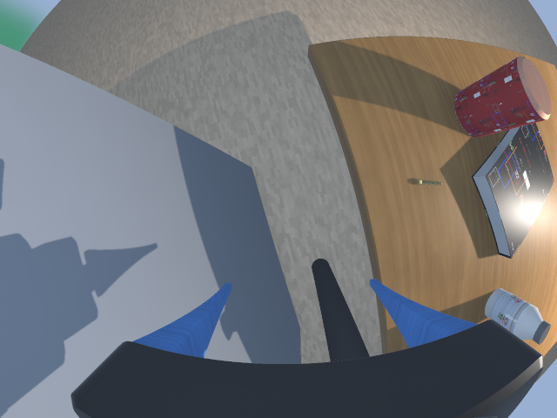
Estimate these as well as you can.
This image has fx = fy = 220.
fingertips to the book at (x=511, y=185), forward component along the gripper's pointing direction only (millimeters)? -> About 50 millimeters.
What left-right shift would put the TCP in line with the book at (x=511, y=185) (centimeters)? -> 28.7 centimeters to the right.
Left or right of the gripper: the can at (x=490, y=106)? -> Right.
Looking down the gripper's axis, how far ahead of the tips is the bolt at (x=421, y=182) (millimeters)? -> About 77 millimeters.
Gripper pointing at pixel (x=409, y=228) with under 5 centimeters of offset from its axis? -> Nope.
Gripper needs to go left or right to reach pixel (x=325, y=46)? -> Right.
